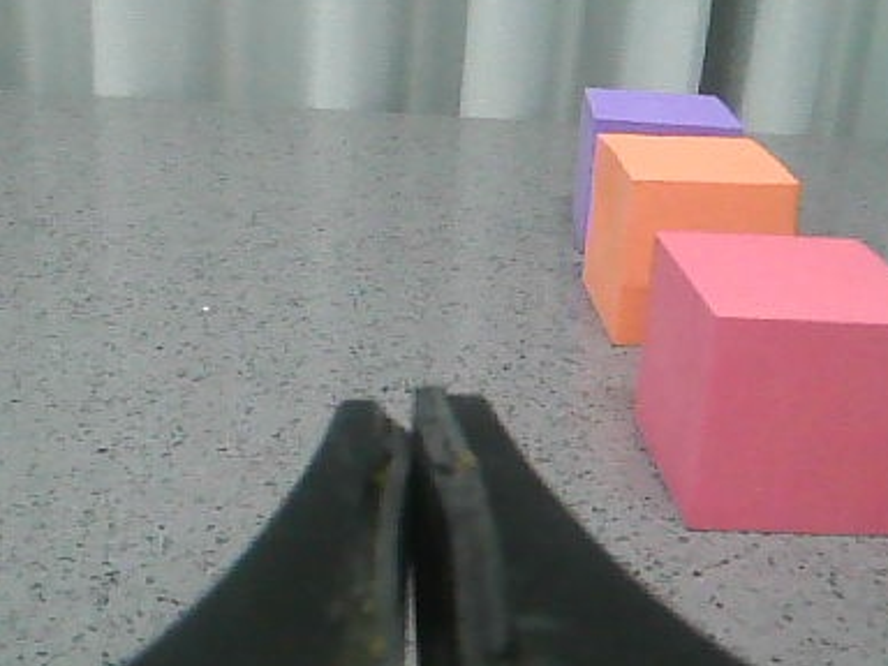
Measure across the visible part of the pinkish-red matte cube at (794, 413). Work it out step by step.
Actual span ≈ 8.3 cm
Opposite edges: (789, 530), (802, 236)
Apparent span = √((802 − 789)² + (530 − 236)²) = 294 px
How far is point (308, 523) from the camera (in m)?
0.092
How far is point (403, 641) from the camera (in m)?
0.091
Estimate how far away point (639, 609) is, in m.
0.078
